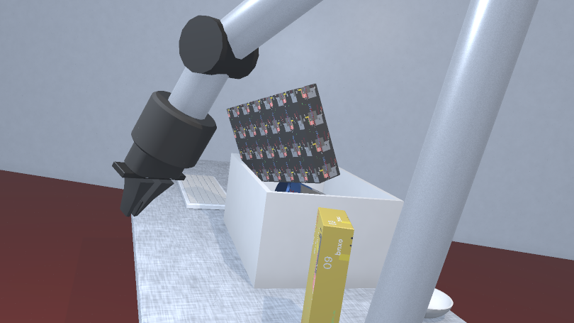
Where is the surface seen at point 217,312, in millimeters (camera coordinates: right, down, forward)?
(-104, 226, 684)

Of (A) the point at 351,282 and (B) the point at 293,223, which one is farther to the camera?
(A) the point at 351,282

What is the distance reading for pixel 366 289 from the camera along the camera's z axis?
2.749 ft

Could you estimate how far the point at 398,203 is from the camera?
0.827 metres

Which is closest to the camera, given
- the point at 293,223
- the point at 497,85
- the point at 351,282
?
the point at 497,85

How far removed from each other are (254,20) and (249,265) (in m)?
0.531

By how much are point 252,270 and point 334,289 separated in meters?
0.260

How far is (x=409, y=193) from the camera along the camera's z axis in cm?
33.1

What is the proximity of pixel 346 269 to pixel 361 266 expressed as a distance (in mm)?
276

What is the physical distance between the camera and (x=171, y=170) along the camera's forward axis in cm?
48.6

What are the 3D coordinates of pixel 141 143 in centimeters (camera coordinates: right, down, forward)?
(-14.3, -1.7, 45.0)

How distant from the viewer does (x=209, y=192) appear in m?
1.331

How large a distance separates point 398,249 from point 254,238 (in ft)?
1.657

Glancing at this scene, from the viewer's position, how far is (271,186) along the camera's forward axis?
1147 millimetres

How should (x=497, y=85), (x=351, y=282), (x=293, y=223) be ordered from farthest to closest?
(x=351, y=282)
(x=293, y=223)
(x=497, y=85)

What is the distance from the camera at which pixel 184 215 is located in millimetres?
1135

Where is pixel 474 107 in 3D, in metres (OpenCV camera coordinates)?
(0.124, -0.036, 0.298)

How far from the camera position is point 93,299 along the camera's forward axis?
2.042 metres

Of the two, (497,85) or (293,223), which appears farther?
(293,223)

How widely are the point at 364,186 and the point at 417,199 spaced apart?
0.648 metres

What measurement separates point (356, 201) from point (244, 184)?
0.245 meters

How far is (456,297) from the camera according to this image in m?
2.581
